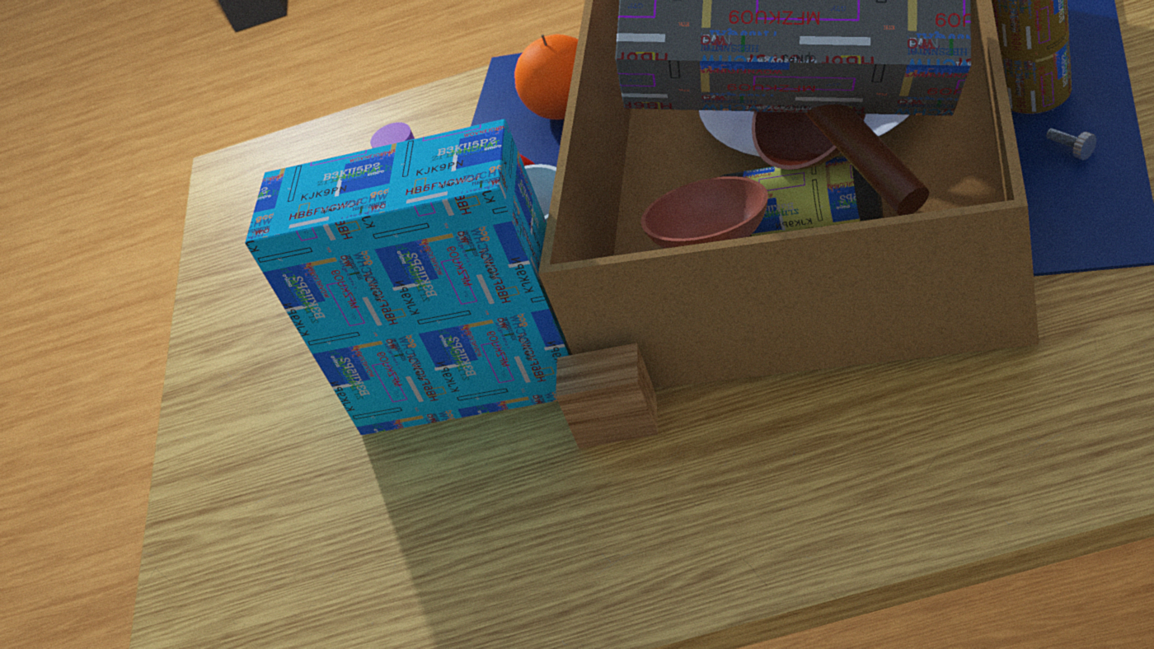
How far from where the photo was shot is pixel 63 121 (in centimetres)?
275.2

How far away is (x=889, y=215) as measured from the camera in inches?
40.26

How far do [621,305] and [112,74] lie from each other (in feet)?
7.18

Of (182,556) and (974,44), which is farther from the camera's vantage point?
(974,44)

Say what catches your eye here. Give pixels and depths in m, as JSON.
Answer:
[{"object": "box", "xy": [415, 276], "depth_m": 0.913}, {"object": "bolt", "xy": [1078, 143], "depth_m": 1.000}]

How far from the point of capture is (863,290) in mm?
888

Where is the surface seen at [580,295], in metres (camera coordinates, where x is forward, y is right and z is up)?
(0.916, 0.002, 0.019)

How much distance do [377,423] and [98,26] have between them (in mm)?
2269

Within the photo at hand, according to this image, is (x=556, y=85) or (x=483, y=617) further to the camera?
(x=556, y=85)

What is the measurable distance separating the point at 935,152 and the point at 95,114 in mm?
2083

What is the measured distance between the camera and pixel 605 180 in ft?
3.55

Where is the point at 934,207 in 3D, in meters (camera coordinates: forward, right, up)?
(1.016, 0.256, 0.084)

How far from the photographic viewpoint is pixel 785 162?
1010 mm

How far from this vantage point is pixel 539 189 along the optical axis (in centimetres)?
105.3

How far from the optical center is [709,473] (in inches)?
35.96

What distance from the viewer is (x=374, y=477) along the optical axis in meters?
0.99

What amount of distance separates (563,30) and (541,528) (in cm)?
168.3
